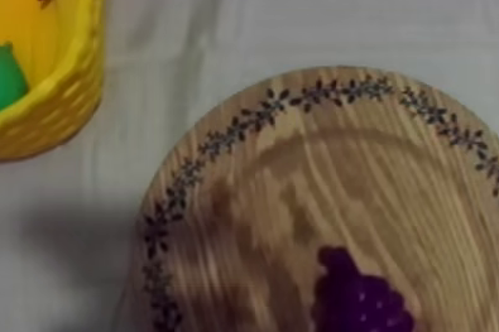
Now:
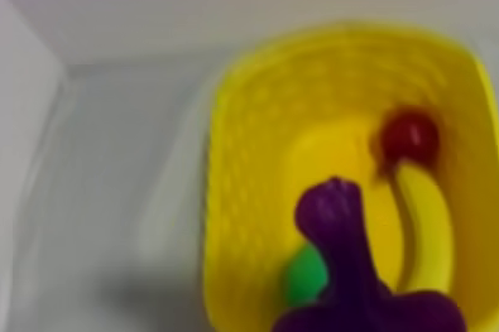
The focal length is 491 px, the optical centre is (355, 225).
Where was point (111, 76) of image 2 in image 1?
out of view
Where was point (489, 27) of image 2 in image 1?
out of view
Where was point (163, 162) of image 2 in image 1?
out of view
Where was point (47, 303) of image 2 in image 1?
out of view
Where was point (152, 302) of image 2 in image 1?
out of view
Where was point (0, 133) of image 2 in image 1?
out of view
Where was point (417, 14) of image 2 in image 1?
out of view
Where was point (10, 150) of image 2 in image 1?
out of view
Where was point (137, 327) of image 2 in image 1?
out of view
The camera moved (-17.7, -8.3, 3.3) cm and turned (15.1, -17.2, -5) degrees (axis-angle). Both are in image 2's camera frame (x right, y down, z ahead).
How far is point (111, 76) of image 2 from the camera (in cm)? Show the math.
Match in image 1: out of view, so can't triangulate
Depth by eye: about 48.0 cm
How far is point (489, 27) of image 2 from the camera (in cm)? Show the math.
Match in image 1: out of view, so can't triangulate
Depth by eye: about 45.5 cm
